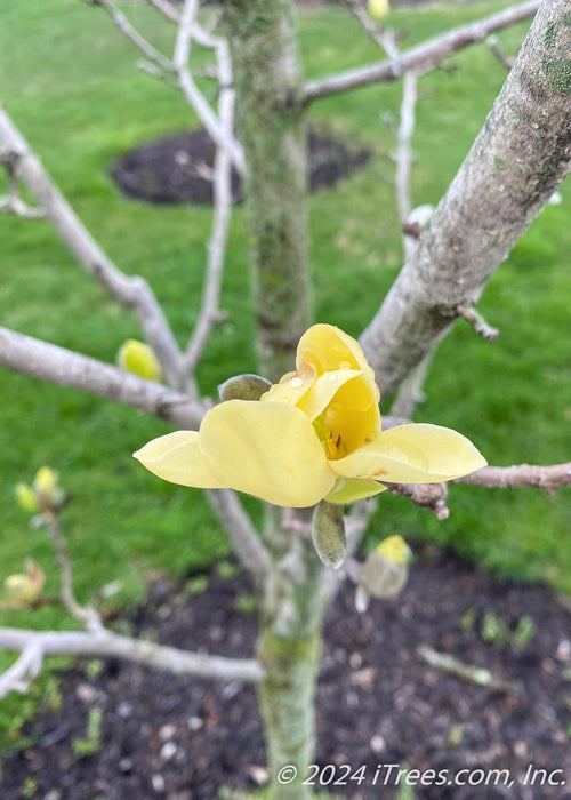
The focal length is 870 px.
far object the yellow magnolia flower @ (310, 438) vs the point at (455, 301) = point at (455, 301)
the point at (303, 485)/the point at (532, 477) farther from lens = point at (532, 477)
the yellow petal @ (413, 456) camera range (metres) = 0.280
